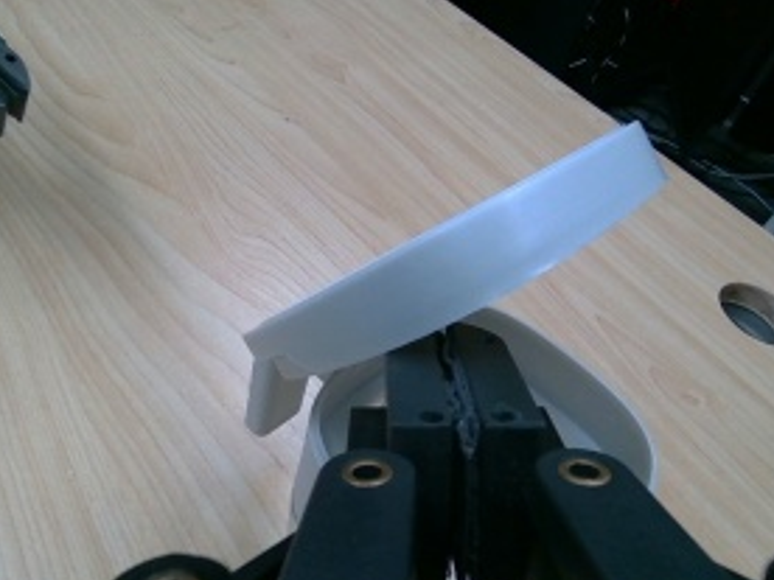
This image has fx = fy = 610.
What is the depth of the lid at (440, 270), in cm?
8.2
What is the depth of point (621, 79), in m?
1.867
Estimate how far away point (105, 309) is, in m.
0.271
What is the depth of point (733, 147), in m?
1.810
